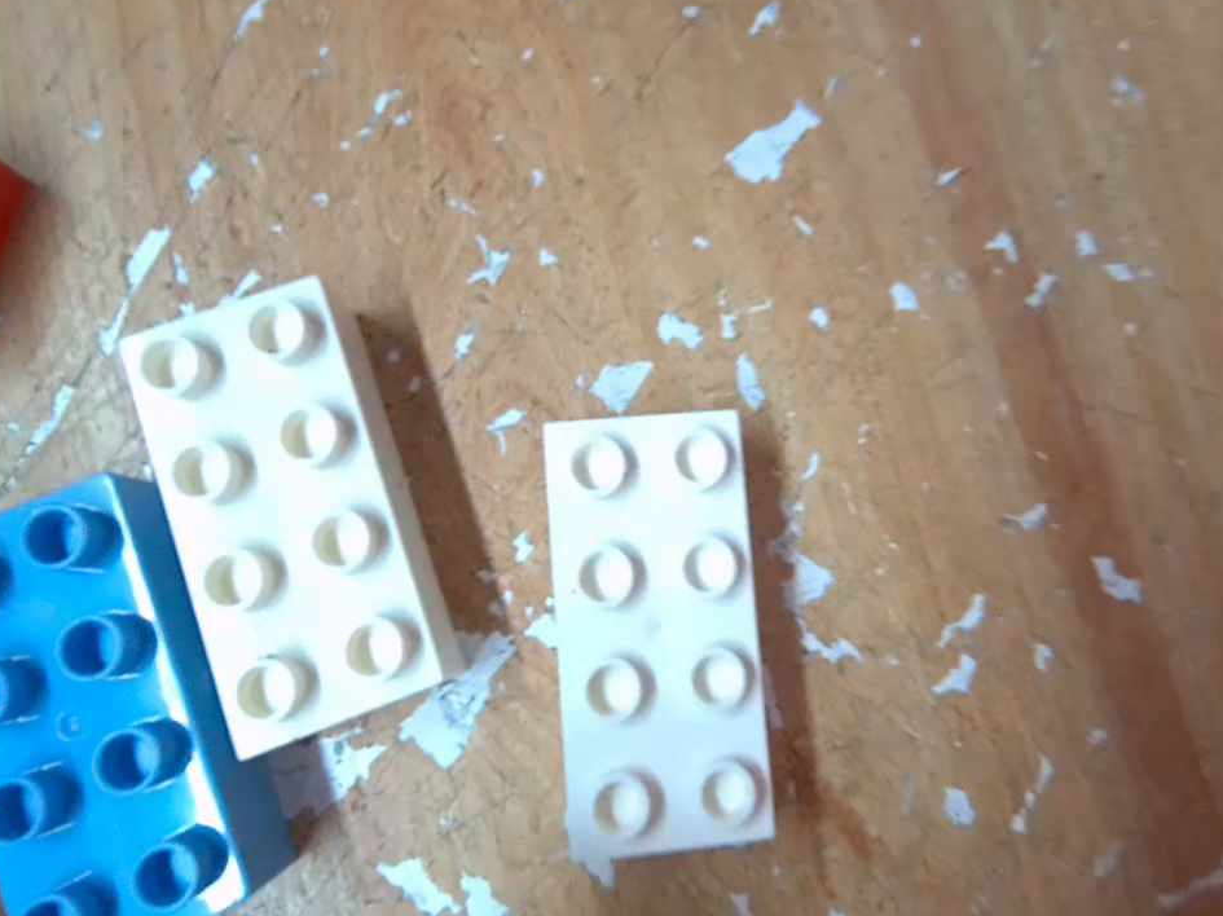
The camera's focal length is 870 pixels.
point-to-point distance the white lego brick at (281, 478)–the blue brick at (133, 828) (cm): 5
the white lego brick at (281, 478) maximum length (cm): 7
the white lego brick at (281, 478) observed depth (cm): 14
